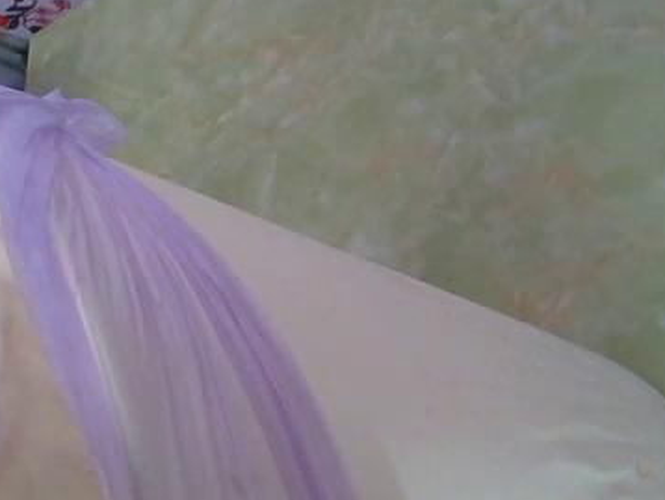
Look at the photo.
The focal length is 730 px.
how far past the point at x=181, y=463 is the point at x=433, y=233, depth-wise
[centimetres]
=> 33.2 cm
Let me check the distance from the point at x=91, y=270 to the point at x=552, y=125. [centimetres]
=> 32.9 cm
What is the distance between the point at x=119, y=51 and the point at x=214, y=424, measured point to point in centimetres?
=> 65.5 cm
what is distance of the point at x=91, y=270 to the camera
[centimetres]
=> 8.6 cm
